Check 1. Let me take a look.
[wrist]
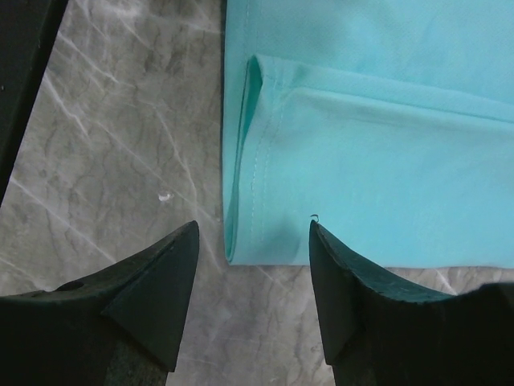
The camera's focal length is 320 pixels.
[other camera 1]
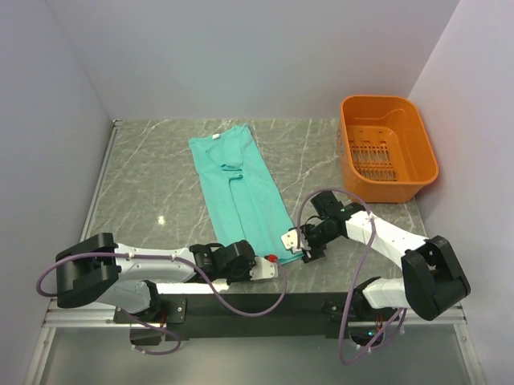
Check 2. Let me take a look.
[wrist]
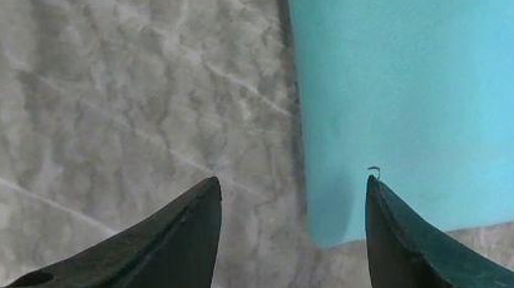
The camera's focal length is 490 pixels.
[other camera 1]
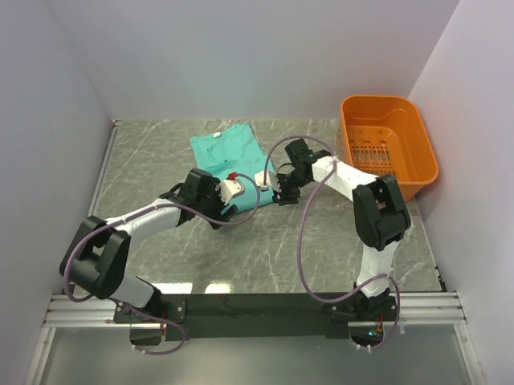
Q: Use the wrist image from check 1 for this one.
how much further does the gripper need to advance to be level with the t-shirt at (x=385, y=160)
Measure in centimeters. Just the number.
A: 5.1
